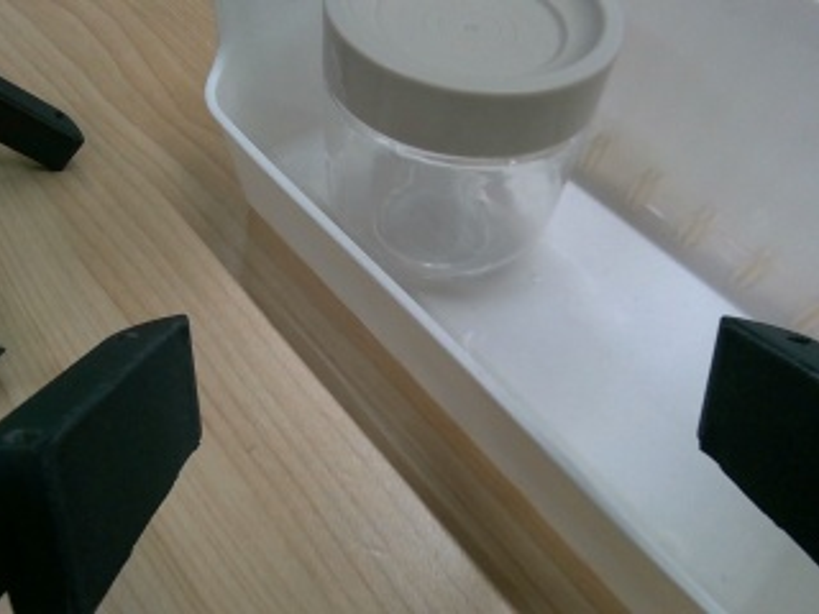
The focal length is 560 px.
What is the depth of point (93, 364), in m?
0.073
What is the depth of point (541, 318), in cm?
19.9
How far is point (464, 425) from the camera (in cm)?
16.4
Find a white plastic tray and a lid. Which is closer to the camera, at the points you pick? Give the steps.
White plastic tray: pixel (751, 205), depth: about 19.5 cm
Lid: pixel (469, 75), depth: about 12.7 cm
Depths: 12.7 < 19.5
Closer to the camera: lid
